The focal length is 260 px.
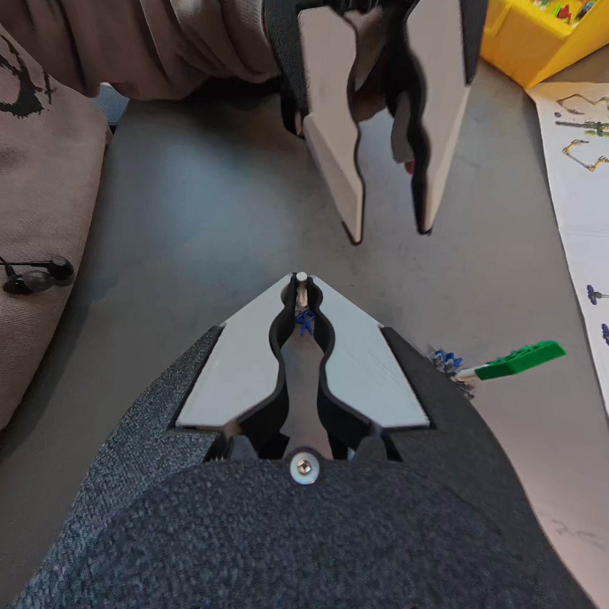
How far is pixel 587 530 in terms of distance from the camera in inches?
5.77

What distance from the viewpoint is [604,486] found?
15.4 cm

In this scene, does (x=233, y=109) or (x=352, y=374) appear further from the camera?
(x=233, y=109)

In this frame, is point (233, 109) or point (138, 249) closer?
point (138, 249)

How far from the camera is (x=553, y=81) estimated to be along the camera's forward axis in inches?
10.83

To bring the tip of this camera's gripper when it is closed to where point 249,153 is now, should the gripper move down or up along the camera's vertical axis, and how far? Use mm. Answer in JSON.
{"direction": "up", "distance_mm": 125}

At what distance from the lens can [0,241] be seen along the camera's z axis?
0.490ft

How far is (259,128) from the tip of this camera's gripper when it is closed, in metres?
0.186

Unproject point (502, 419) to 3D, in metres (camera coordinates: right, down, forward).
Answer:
(0.128, 0.075, 0.165)

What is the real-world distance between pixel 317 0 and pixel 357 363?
0.508 ft

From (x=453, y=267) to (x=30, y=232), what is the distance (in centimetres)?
29.5

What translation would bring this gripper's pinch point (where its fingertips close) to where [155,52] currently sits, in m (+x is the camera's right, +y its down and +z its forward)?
(-0.141, -0.223, 0.088)

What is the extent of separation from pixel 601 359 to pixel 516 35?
30.2 centimetres

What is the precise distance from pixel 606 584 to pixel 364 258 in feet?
0.758

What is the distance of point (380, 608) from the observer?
37mm

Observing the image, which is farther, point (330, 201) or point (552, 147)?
point (552, 147)

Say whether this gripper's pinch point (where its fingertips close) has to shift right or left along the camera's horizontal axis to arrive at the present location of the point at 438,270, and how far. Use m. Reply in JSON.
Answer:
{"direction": "right", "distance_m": 0.106}

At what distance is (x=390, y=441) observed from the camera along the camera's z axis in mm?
61

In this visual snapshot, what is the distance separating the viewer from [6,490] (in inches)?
5.80

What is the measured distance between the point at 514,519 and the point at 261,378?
6.2cm

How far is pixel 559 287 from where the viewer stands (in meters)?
0.197

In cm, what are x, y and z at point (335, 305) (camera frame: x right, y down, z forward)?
(1.3, 0.0, 10.9)

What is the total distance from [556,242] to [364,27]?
214 mm

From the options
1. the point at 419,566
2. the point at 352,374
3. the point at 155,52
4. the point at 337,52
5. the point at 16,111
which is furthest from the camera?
the point at 155,52

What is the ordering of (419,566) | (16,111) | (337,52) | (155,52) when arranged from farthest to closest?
1. (155,52)
2. (16,111)
3. (337,52)
4. (419,566)

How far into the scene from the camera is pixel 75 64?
0.800 ft

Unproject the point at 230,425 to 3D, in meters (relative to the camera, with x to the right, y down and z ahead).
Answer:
(-0.019, 0.030, 0.064)
